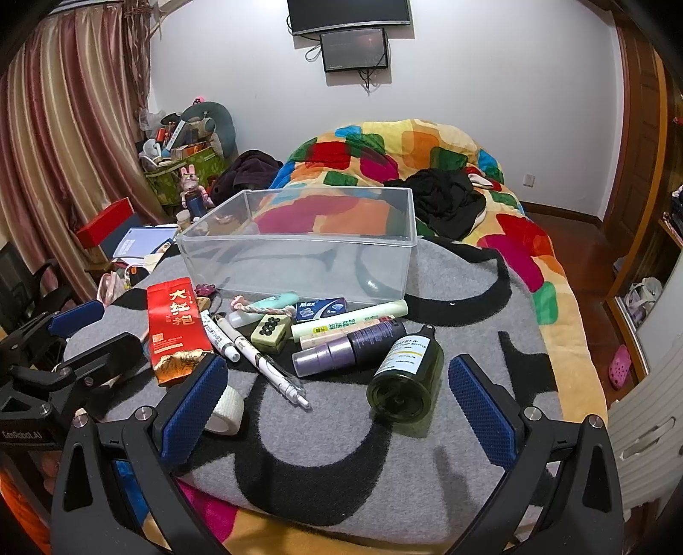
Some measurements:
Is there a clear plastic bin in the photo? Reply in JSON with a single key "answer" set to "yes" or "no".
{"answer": "yes"}
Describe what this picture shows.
A gripper reaches towards a bed in a bedroom, where a clear plastic container and an assortment of small items, including bottles, pens and a red packet, lie on a grey and black cloth.
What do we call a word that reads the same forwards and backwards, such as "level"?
A word that reads the same in both directions is called a palindrome.
I'm checking: the red tea pouch at pixel (174,328) further than 400 millimeters from the camera? (Y/N)
N
